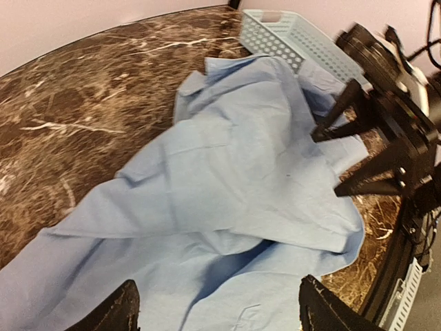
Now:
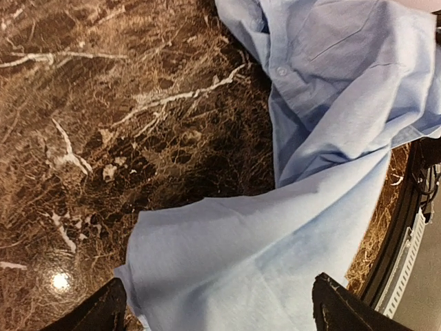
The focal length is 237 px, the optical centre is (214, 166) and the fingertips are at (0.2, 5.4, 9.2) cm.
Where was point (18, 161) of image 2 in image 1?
[31, 208]
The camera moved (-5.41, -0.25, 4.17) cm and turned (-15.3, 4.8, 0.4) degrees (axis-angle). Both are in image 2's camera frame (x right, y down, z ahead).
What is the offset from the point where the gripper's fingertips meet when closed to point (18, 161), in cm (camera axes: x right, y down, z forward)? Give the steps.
Match in image 1: (31, 208)
Lens distortion: too large to triangulate
Depth by eye ≈ 17.3 cm
Right of the camera ≈ -18.9 cm
Down from the camera ≈ -0.4 cm
From the fingertips = (right, down, depth) - fingertips = (-18.9, -0.4, 17.3) - (0.2, 5.4, 9.2) = (-19.1, -5.8, 8.1) cm
If I closed now, would that point be between the fingertips? no
